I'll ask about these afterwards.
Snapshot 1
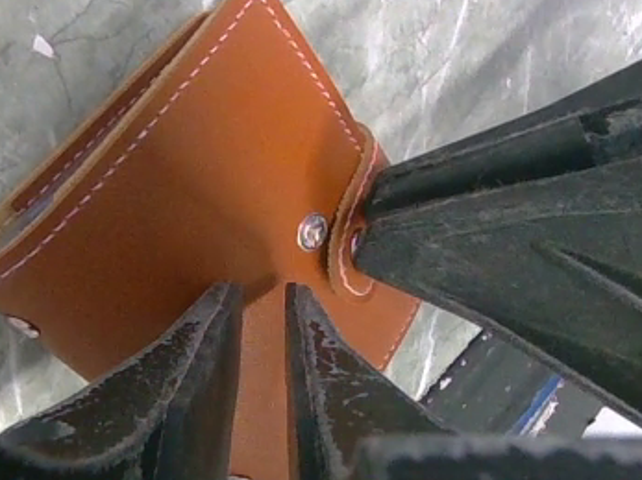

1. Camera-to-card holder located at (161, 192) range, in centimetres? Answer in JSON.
{"answer_cm": 13.1}
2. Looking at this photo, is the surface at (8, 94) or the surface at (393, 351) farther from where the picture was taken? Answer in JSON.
{"answer": "surface at (393, 351)"}
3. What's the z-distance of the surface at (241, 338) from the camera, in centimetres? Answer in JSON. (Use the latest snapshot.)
{"answer_cm": 15.7}
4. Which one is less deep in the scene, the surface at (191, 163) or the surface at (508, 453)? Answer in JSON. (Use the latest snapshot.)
{"answer": "surface at (508, 453)"}
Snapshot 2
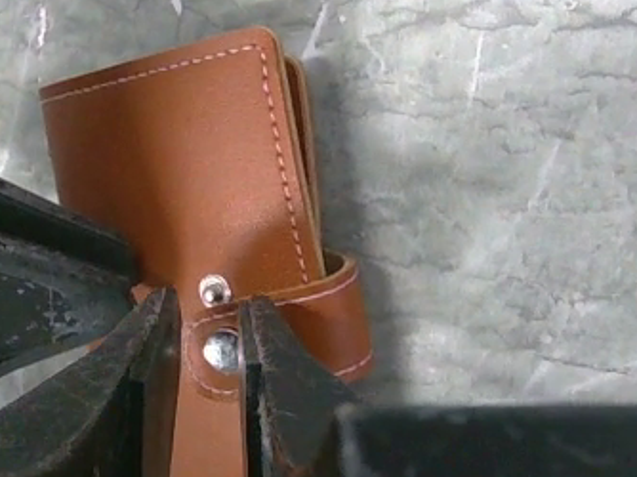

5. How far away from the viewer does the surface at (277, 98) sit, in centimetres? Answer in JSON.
{"answer_cm": 14.2}
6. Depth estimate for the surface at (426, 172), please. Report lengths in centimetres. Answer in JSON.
{"answer_cm": 15.1}
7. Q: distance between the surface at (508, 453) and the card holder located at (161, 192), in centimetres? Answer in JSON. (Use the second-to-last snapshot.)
{"answer_cm": 10.5}
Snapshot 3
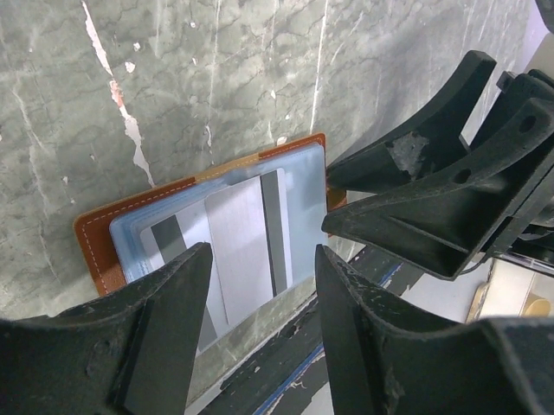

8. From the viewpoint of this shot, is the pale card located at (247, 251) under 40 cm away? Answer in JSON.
{"answer": true}
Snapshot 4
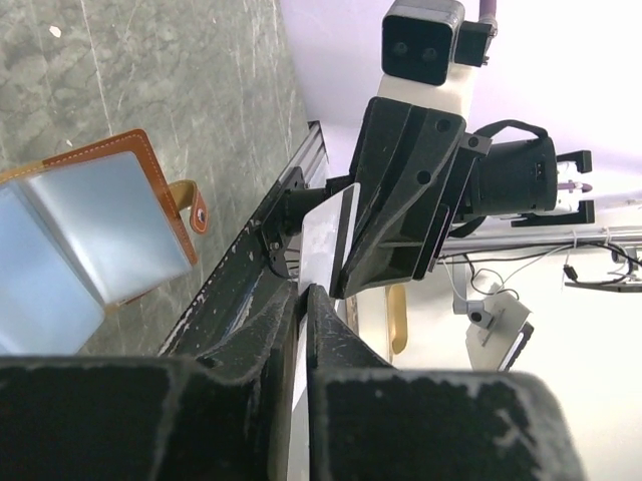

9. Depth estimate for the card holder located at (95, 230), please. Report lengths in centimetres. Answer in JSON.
{"answer_cm": 23.2}
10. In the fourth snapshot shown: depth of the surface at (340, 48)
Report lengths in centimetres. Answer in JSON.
{"answer_cm": 70.9}
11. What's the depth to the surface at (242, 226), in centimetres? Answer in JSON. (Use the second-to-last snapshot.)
{"answer_cm": 18.9}
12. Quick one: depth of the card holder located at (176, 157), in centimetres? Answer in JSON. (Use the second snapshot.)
{"answer_cm": 15.7}
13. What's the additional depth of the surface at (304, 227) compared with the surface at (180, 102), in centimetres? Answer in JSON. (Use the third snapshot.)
{"answer_cm": 6.8}
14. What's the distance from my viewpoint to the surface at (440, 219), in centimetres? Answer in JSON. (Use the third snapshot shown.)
{"answer_cm": 18.7}
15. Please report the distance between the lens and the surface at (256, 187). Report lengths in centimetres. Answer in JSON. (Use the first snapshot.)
{"answer_cm": 14.5}
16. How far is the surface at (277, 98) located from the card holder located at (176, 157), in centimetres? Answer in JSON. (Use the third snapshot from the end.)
{"answer_cm": 2.8}
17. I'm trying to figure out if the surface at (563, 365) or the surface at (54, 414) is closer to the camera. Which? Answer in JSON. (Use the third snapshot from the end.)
{"answer": "surface at (54, 414)"}
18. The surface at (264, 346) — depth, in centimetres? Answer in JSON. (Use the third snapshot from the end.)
{"answer_cm": 11.2}
